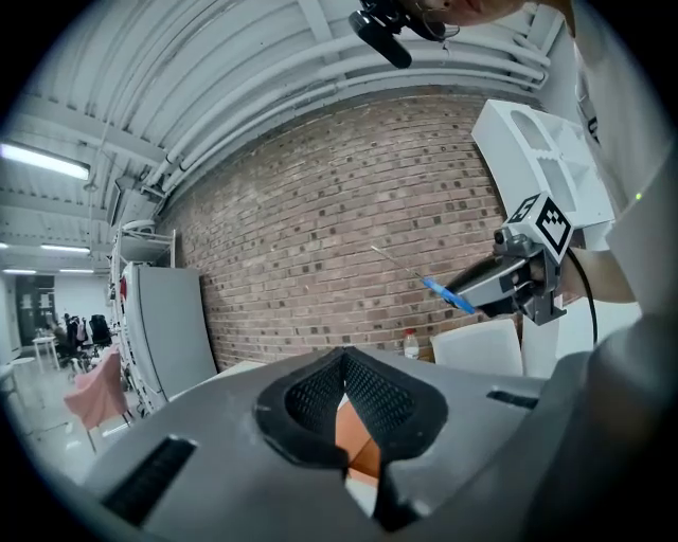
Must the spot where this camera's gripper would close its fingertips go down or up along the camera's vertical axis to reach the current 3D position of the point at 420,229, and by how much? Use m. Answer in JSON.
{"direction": "up", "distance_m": 0.257}

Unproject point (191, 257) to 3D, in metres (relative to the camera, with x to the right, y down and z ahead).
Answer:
(-1.464, -0.116, 1.230)

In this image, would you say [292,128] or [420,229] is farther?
[292,128]

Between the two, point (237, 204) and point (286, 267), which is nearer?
point (286, 267)

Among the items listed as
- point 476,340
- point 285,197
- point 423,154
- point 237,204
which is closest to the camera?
point 476,340

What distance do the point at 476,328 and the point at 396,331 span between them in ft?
1.347

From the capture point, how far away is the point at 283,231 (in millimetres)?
940

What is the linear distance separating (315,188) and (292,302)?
691 mm

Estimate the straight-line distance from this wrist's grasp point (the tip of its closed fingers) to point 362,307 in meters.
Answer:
0.723

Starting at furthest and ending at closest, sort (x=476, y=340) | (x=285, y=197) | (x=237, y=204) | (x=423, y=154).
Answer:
(x=237, y=204), (x=285, y=197), (x=423, y=154), (x=476, y=340)

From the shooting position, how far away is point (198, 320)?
101.5cm

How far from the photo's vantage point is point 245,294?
1.018m

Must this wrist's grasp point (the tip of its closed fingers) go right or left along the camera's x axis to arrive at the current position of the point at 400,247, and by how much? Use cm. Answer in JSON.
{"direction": "right", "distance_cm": 29.2}

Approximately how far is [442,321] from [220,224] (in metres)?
1.664

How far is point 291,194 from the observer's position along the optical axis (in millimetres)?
932

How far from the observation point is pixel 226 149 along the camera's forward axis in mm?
1145

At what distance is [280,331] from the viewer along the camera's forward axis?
93.9cm

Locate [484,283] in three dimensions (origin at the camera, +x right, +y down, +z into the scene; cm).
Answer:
(16.5, 1.6, 14.7)

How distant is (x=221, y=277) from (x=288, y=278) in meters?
0.644

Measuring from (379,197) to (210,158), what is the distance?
1.823m

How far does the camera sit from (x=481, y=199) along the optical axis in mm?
653

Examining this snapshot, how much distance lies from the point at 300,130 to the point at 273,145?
23.4 cm

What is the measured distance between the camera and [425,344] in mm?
724

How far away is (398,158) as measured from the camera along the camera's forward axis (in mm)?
768

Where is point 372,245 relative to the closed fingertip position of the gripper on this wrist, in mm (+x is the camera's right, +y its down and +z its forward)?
(154, -179, 694)

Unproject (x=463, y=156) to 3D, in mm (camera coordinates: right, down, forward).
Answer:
(706, -655, 670)

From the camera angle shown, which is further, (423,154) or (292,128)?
(292,128)
